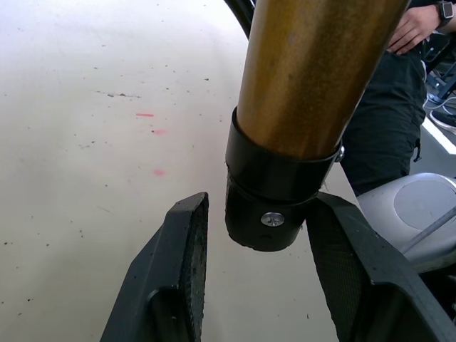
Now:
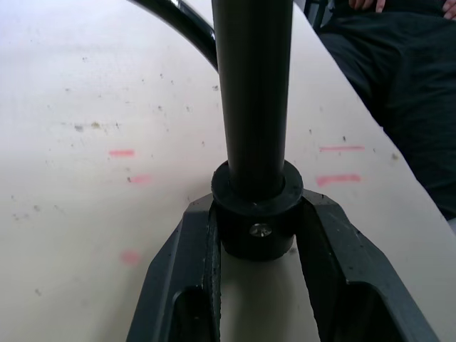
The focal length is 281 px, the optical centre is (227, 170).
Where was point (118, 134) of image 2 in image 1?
[140, 102]
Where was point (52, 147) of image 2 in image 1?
[94, 106]
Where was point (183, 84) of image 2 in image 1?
[183, 74]
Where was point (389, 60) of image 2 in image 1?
hidden
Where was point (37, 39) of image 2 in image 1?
[62, 25]
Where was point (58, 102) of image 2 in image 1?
[91, 75]
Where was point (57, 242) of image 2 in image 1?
[113, 162]
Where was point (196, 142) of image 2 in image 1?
[195, 113]
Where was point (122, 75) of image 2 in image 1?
[137, 62]
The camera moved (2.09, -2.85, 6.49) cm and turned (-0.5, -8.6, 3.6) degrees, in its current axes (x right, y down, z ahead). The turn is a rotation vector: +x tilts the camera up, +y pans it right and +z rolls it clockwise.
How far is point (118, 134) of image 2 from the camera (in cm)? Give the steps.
Match in image 1: (140, 102)
Lens distortion: small
Corrected for the turn = (140, 102) rotated by (0.5, 8.6, -3.6) degrees = (180, 106)
Shift in x = 180 - 118 = 62 px
Pixels from centre = 180 - 227 = -47 px
Depth = (focal length * move right - pixels from centre * move ahead) / shift = (281 * 2.09 - (-47) * 6.49) / 62 = (587.29 - (-305.03)) / 62 = 892.32 / 62 = 14.4 cm
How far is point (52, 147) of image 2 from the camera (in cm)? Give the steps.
Match in image 1: (94, 106)
Lens distortion: small
Corrected for the turn = (94, 106) rotated by (0.5, 8.6, -3.6) degrees = (139, 114)
Shift in x = 139 - 52 = 87 px
Pixels from centre = 139 - 227 = -88 px
Depth = (focal length * move right - pixels from centre * move ahead) / shift = (281 * 2.09 - (-88) * 6.49) / 87 = (587.29 - (-571.12)) / 87 = 1158.41 / 87 = 13.3 cm
